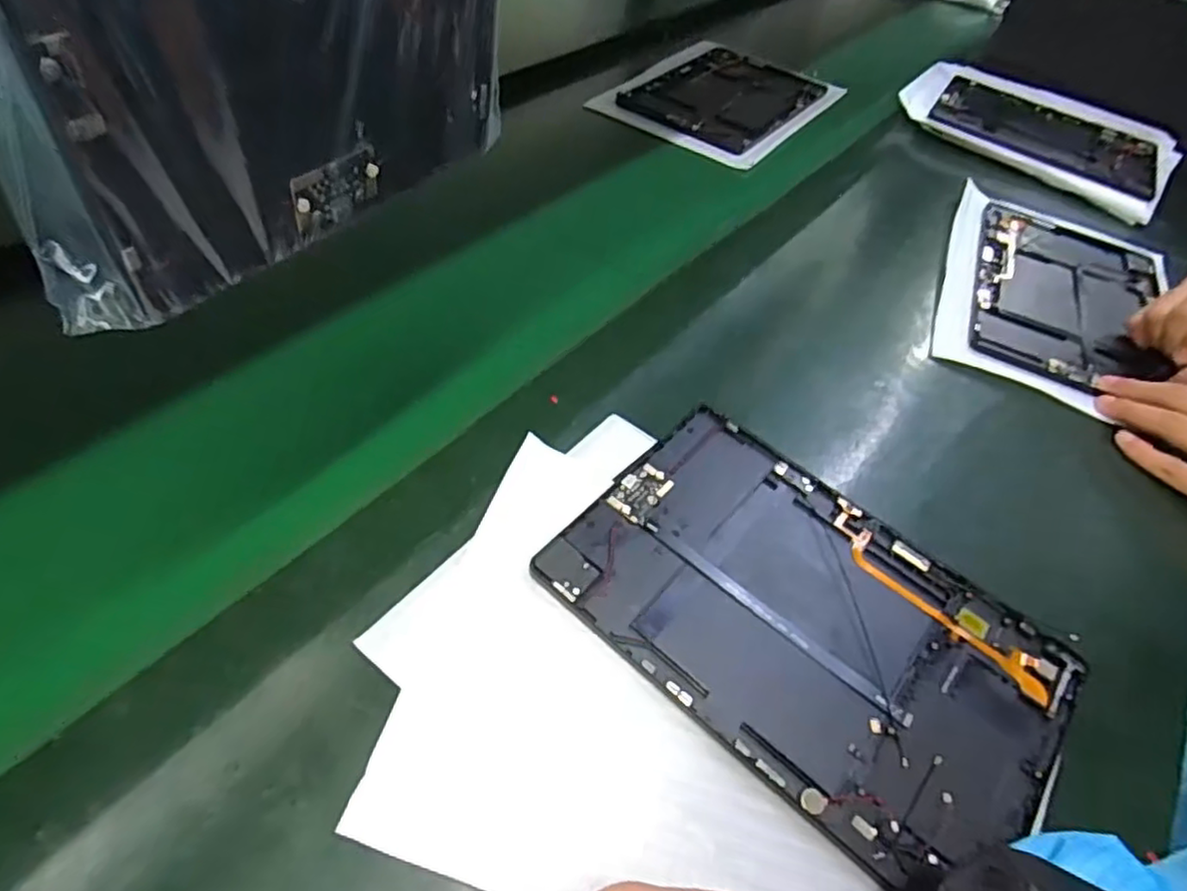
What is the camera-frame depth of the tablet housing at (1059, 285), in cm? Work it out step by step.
Edge pixels: (972, 299), (1174, 368)
Actual span parallel to the image plane ≈ 18.0 cm
Span in the image = √((1174 − 972)² + (368 − 299)²) = 213 px
Focal length ≈ 680 px
Depth = focal length × actual span ÷ span in the image = 680 × 18.0 ÷ 213 = 57.5 cm
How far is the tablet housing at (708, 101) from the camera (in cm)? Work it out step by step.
Edge pixels: (616, 102), (825, 87)
Actual span parallel to the image plane ≈ 24.1 cm
Span in the image = √((825 − 616)² + (102 − 87)²) = 210 px
Depth = focal length × actual span ÷ span in the image = 680 × 24.1 ÷ 210 = 78.0 cm
